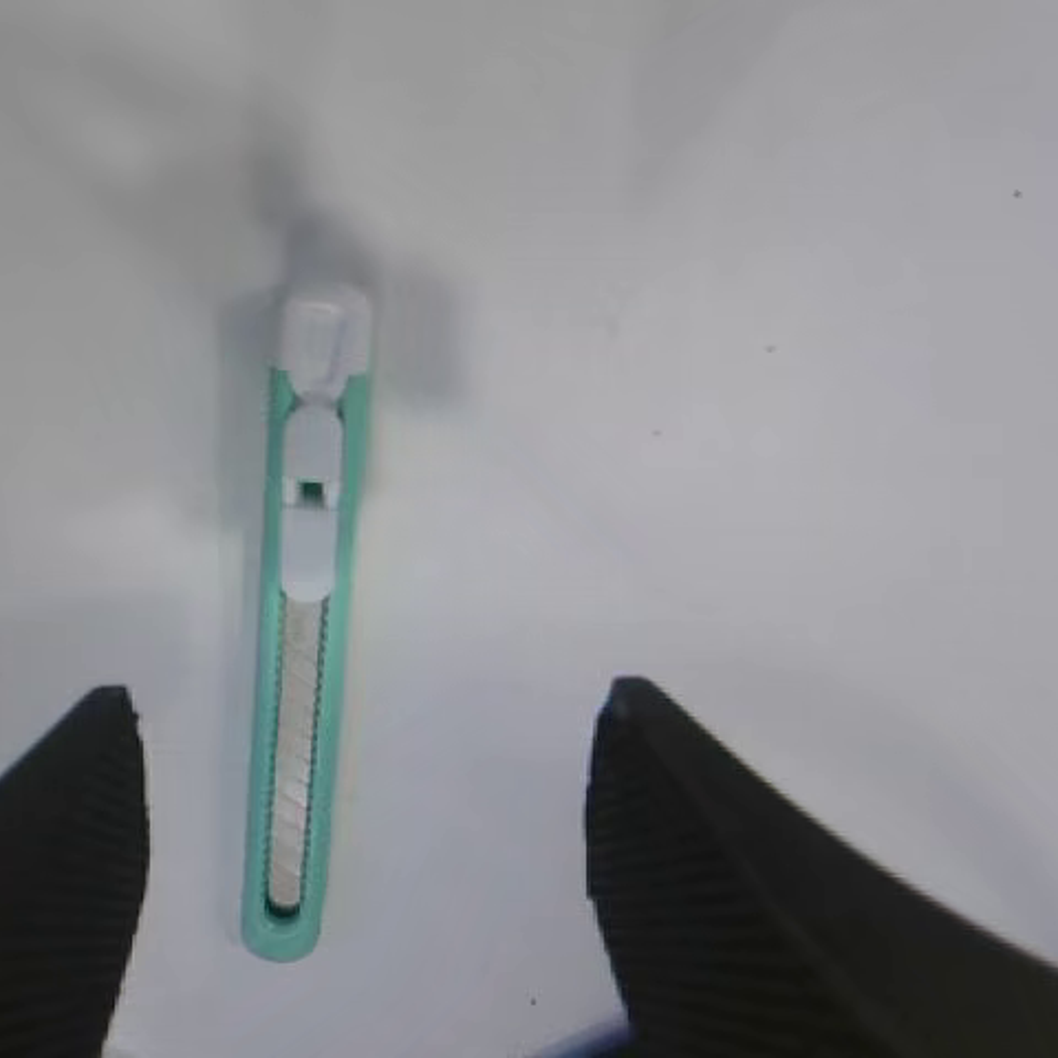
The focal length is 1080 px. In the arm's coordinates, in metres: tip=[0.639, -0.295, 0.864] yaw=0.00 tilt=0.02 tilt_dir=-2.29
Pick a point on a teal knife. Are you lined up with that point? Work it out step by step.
Teal knife: at (300, 664)
Going straight down, the gripper lands at: (357, 496)
Error right in the image: about -0.010 m
Error up in the image: about -0.035 m
Image right, in the arm's axes = (cos(yaw), sin(yaw)) = (cos(0.00), sin(0.00)) = (1.000, 0.000)
Image up, in the arm's axes = (-sin(yaw), cos(yaw)) = (0.000, 1.000)
Move = error right * image right + error up * image up = -0.010 * (1.000, 0.000) + (-0.035) * (0.000, 1.000) = (-0.010, -0.035) m
New position = tip + move = (0.639, -0.295) + (-0.010, -0.035) = (0.629, -0.330) m
Distance to move = sqrt((-0.010)^2 + (-0.035)^2) = 0.036 m
Lined up (within 0.02 m)? 0.036 >= 0.02, so no
